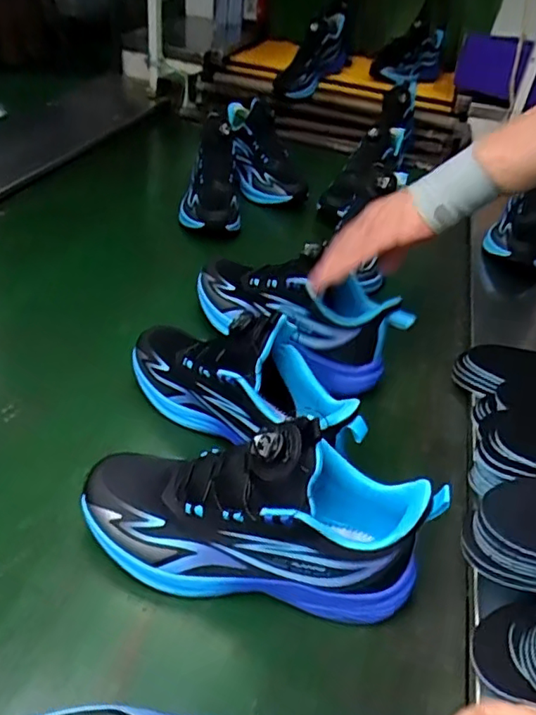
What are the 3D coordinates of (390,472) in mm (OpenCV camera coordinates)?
(131, 122, 595)

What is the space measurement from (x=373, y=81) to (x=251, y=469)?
4.151 feet

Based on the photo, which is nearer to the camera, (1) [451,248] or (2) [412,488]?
(2) [412,488]

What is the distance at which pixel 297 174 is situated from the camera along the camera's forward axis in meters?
1.044

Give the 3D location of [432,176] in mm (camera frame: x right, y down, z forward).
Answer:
(152, -167, 516)

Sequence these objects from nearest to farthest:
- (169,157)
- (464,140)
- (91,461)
1. (91,461)
2. (464,140)
3. (169,157)

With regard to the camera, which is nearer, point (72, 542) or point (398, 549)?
point (398, 549)

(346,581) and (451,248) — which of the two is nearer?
(346,581)

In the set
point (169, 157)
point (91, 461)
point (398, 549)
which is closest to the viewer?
point (398, 549)

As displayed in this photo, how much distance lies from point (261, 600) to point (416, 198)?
37.6 cm

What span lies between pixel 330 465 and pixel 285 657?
6.04 inches

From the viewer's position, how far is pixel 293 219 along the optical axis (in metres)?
1.004

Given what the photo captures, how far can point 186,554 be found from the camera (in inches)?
17.03

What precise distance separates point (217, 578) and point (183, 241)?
0.635 metres

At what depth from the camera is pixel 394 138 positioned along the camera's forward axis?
40.90 inches

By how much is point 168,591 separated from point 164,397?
8.04 inches

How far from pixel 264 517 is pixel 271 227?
0.652m

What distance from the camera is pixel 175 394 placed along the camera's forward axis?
574 millimetres

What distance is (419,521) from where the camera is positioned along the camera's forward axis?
0.403 meters

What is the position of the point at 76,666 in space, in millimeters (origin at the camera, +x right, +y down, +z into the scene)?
(-142, 228, 413)

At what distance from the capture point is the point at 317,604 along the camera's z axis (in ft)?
1.444

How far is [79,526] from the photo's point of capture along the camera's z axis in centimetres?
47.6

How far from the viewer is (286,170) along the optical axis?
1041 mm
